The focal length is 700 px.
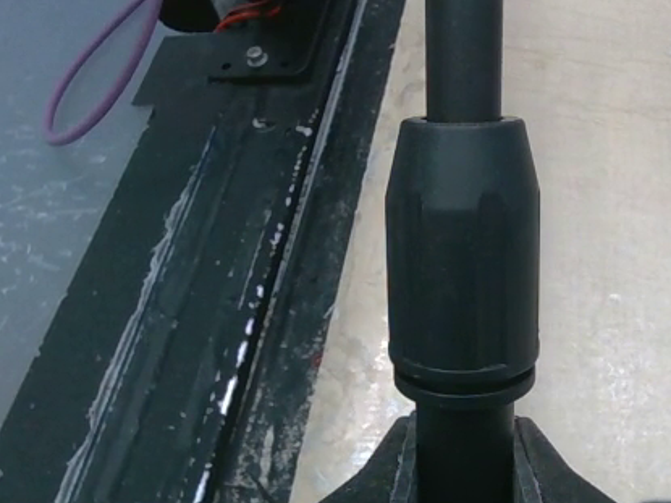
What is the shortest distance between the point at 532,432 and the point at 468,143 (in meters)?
0.057

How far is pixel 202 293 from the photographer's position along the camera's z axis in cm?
38.7

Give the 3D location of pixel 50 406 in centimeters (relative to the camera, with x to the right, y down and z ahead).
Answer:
(-13.5, 7.5, 37.1)

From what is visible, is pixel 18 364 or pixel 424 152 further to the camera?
pixel 18 364

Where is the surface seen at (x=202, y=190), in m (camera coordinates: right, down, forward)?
(-0.073, -0.035, 0.428)

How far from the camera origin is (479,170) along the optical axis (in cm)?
9.8

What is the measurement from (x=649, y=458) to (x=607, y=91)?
0.704 feet

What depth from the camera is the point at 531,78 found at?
40.8 cm

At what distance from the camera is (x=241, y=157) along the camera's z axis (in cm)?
43.6

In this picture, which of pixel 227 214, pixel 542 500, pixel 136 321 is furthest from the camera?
pixel 227 214

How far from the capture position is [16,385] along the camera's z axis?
0.386 meters

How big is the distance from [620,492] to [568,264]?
0.112 m

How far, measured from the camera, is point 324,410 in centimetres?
33.1

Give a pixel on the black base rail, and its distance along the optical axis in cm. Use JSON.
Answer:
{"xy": [249, 303], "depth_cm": 37.6}

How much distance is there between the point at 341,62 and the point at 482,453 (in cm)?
40.1

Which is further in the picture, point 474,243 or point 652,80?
point 652,80

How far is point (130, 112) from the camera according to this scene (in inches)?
19.15

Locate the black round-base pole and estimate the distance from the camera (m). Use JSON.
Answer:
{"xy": [461, 257], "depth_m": 0.099}

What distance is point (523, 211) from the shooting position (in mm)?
99
